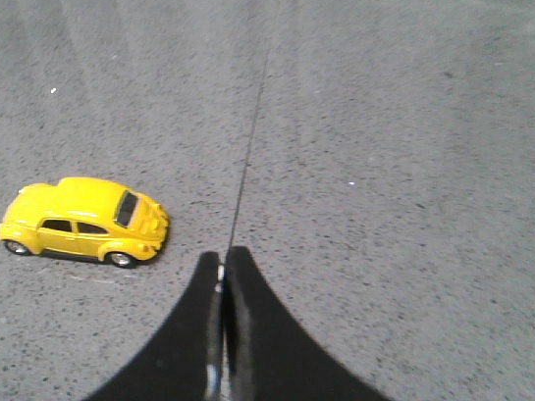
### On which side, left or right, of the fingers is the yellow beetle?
left

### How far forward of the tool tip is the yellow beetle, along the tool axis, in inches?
around 6.1 in

